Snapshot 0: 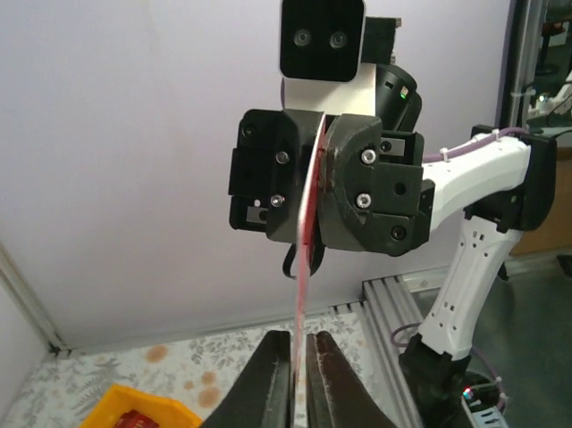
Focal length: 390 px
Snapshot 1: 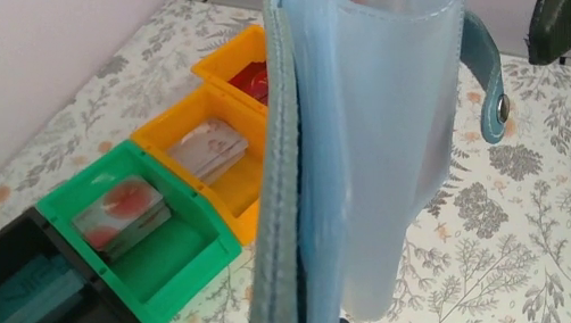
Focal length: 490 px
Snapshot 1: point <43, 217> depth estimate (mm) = 497
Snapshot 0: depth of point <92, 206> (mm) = 739
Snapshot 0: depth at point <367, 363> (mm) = 713
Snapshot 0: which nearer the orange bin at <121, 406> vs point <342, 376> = point <342, 376>
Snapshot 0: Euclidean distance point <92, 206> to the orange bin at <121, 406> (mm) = 363
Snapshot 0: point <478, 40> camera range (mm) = 641
